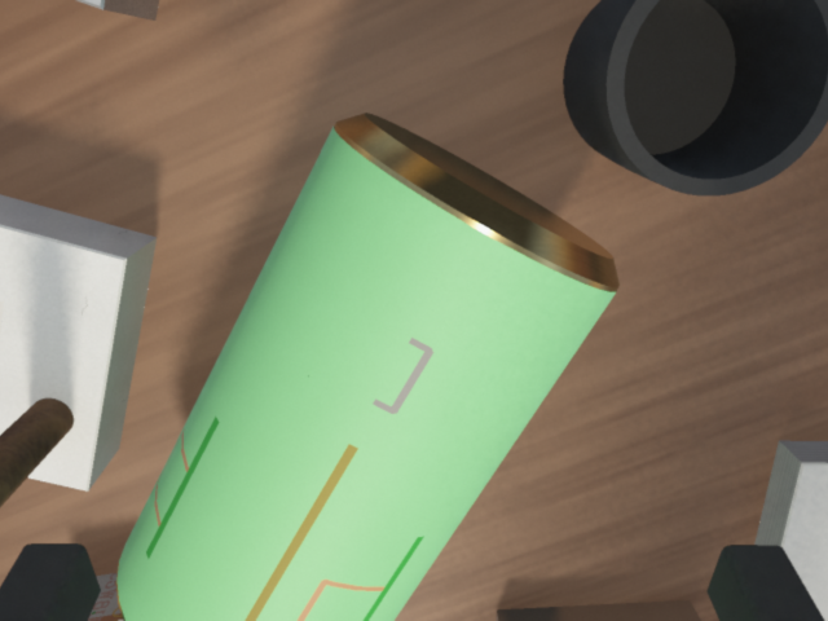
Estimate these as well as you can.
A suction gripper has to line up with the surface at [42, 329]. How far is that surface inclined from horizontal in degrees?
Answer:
0°
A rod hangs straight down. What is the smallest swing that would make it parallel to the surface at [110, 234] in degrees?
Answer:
0°
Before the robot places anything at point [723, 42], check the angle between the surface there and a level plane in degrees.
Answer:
1°
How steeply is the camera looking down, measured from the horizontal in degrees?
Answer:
71°
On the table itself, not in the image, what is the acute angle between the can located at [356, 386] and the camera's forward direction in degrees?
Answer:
33°
